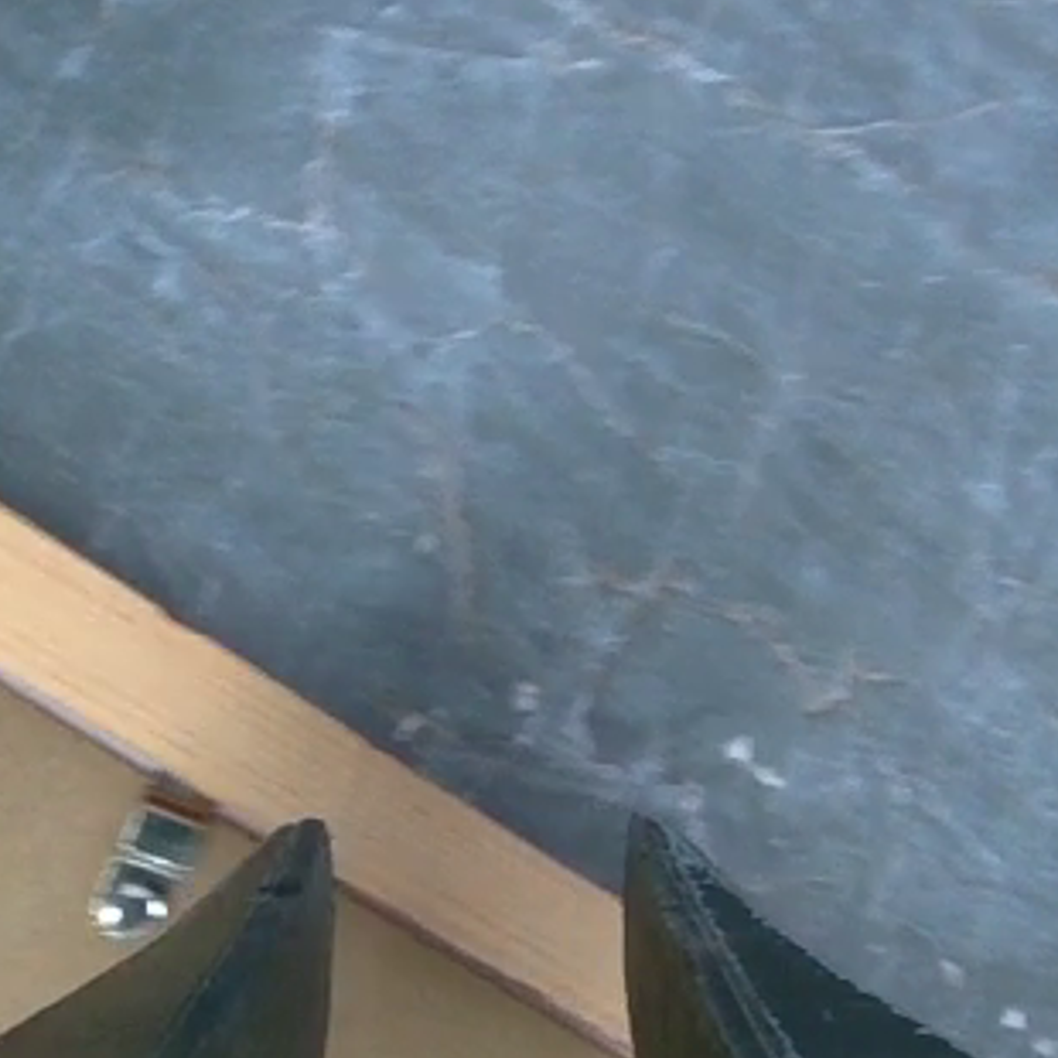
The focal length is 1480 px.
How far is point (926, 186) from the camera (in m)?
0.205
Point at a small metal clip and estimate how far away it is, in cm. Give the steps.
Position in the image: (158, 848)
Opposite edges: (116, 940), (183, 791)
Apparent size = √((183 − 116)² + (940 − 791)²) = 163 px
Actual size ≈ 1.8 cm
Distance from the camera = focal length × actual size ÷ apparent size = 1480 × 1.8 ÷ 163 = 16.3 cm
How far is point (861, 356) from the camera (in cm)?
20.3
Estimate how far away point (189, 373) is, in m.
0.173
